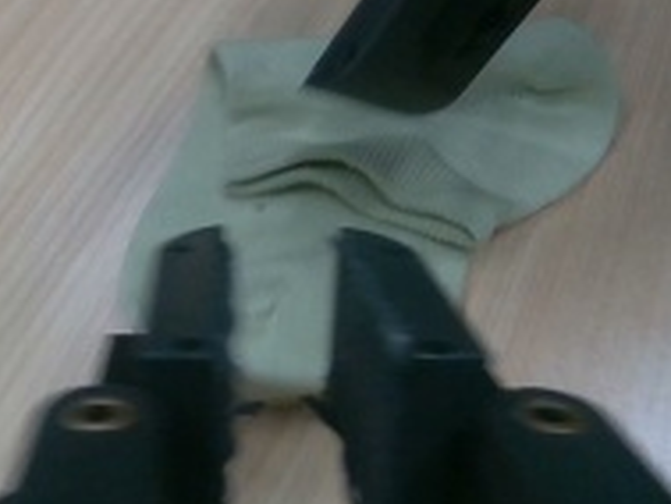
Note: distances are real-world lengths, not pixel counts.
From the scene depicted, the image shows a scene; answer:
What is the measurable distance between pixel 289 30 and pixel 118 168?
71 millimetres

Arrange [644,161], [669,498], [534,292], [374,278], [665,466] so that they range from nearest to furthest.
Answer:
[669,498] → [374,278] → [665,466] → [534,292] → [644,161]

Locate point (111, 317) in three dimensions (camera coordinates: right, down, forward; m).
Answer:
(-0.053, 0.016, 0.177)

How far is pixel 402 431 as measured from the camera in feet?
0.263

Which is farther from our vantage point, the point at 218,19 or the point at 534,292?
the point at 218,19

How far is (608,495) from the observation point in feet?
0.223

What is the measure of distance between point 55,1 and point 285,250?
0.129 m

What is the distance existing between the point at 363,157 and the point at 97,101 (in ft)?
0.269

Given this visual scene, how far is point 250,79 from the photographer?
21.0cm

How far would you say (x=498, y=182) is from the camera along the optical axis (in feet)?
0.658

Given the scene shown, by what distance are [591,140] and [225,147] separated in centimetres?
9.4

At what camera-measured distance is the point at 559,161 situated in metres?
0.208

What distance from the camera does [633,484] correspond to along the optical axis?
7.0cm

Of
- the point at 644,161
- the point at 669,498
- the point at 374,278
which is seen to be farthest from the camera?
the point at 644,161

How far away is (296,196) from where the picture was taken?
0.635 feet

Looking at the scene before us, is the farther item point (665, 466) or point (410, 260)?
point (665, 466)

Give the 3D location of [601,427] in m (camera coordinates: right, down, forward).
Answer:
(0.025, 0.017, 0.077)

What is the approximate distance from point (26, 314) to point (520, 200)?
124 mm

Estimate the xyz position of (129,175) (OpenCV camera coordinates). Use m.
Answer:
(-0.056, -0.021, 0.203)

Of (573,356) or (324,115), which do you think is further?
(324,115)

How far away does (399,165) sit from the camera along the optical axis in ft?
0.643

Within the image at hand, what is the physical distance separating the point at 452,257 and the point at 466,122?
0.134ft

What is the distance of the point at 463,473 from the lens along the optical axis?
0.270ft
